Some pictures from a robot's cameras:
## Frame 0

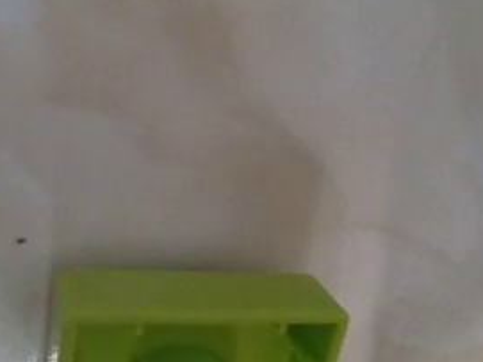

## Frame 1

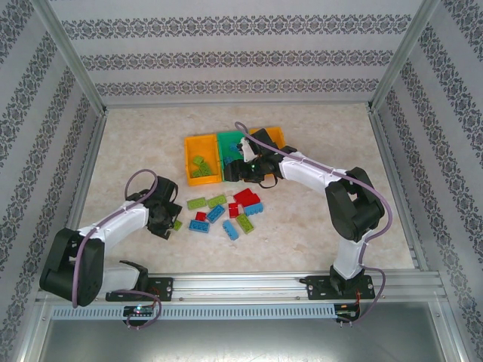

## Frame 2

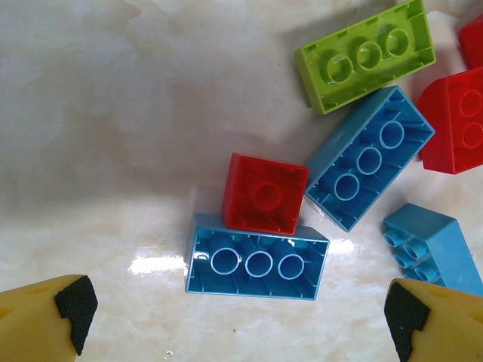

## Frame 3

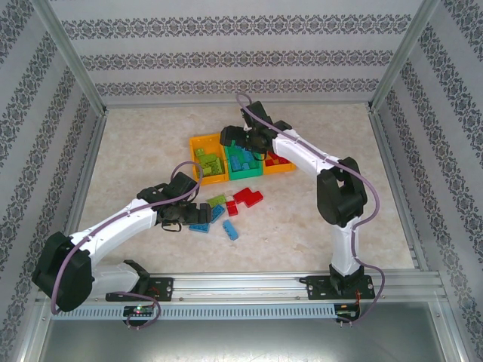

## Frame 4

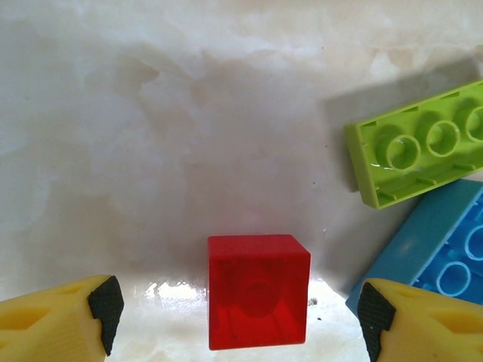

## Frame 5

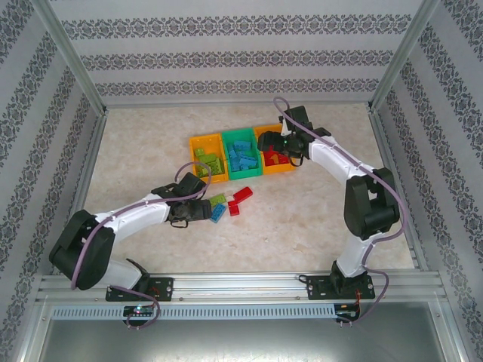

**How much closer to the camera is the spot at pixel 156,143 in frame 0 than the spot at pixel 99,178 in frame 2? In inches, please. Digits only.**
2.3

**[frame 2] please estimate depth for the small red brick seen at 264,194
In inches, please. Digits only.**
5.2

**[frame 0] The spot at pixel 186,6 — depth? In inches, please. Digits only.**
2.9

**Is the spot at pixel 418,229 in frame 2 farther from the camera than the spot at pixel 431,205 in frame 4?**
Yes

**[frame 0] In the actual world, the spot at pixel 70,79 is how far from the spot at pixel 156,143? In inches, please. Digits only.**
0.5

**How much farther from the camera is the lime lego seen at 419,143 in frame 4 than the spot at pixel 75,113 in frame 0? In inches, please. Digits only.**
1.3

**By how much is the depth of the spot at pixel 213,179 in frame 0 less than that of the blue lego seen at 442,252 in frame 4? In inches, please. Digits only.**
0.8

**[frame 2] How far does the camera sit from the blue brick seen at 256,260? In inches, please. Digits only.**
5.6

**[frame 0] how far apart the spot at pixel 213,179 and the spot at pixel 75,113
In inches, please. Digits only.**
0.7

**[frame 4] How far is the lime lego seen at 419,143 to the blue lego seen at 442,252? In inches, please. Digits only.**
1.6

